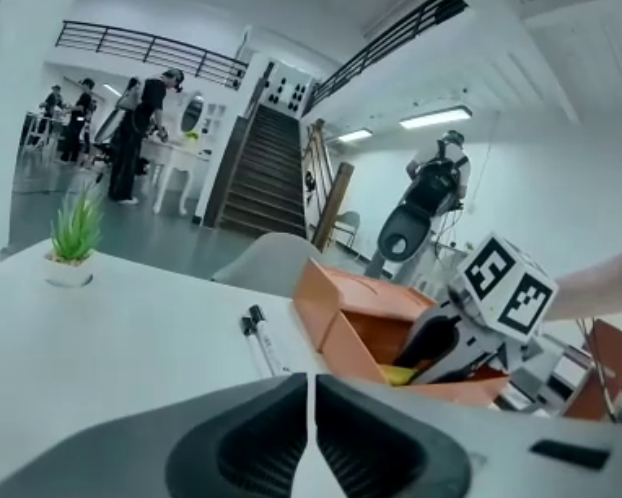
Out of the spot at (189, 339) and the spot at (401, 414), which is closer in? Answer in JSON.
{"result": "spot at (401, 414)"}

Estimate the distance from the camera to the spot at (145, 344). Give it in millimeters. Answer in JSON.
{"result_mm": 203}

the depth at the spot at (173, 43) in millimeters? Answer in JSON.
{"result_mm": 4132}

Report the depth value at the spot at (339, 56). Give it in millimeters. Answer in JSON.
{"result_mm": 5167}

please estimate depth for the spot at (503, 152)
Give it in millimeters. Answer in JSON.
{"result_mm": 2250}

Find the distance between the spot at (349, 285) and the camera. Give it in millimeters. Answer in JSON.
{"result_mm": 371}

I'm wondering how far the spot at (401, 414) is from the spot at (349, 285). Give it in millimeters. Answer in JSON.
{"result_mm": 307}

